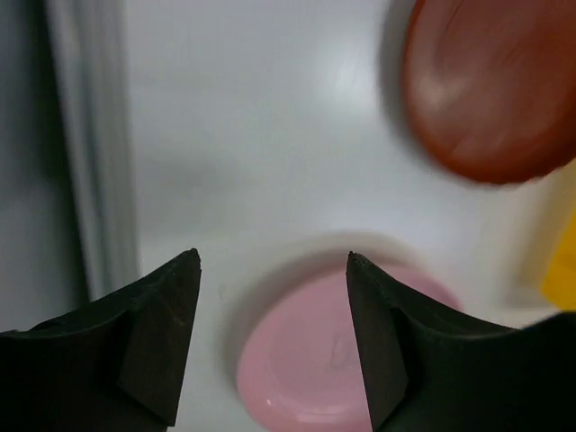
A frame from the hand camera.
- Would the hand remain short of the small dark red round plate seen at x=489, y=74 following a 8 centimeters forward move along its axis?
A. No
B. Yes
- B
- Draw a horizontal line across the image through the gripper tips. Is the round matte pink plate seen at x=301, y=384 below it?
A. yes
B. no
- A
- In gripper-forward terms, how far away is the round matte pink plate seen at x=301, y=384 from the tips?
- 0.9 centimeters
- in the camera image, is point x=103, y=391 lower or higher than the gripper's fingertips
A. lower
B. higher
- A
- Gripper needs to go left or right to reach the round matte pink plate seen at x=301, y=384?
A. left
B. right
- B
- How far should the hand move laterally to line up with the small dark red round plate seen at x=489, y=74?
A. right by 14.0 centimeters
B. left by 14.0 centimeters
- A
